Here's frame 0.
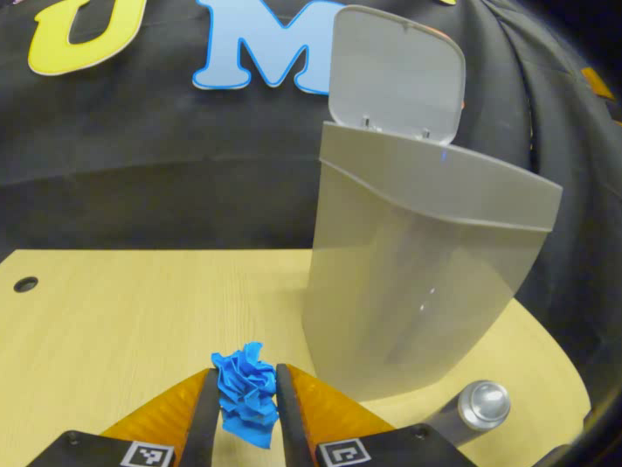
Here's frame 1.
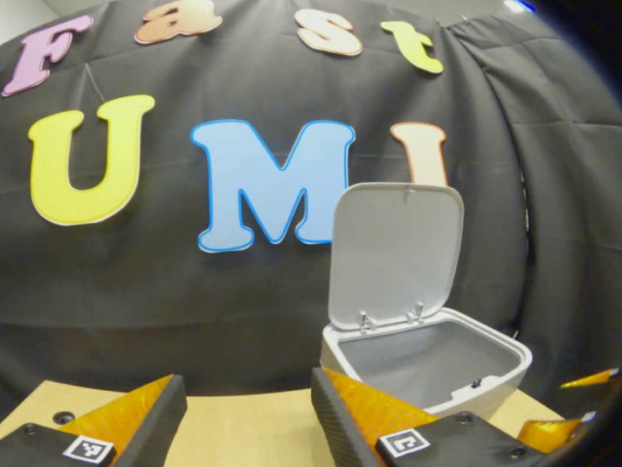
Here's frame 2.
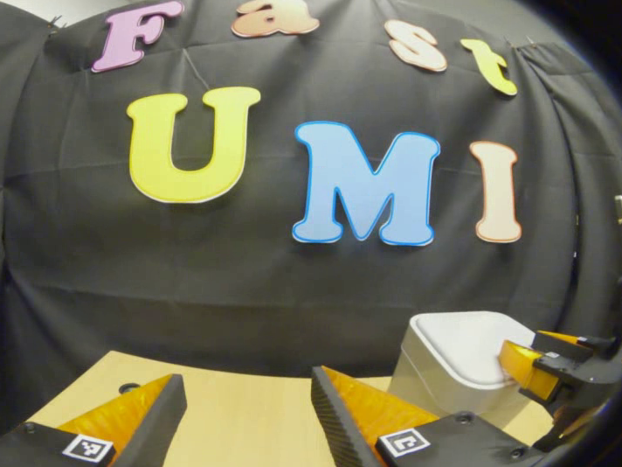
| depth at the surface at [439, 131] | 75.6 centimeters |
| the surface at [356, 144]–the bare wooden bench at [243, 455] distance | 84.8 centimeters |
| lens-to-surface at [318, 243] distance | 72.3 centimeters |
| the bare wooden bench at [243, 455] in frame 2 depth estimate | 35.0 centimeters |
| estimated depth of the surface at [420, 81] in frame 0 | 33.3 centimeters |
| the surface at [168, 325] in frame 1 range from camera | 57.8 centimeters |
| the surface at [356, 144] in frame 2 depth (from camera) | 72.5 centimeters |
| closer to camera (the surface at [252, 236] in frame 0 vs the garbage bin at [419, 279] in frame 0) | The garbage bin at [419, 279] in frame 0 |
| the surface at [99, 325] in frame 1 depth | 51.3 centimeters |
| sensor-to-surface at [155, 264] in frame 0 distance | 49.3 centimeters |
